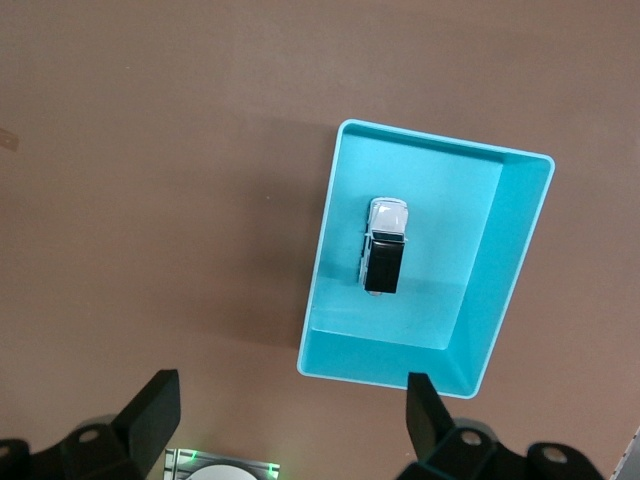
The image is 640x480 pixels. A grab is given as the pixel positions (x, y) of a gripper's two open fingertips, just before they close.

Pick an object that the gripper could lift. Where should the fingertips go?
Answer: [[357, 240], [406, 247]]

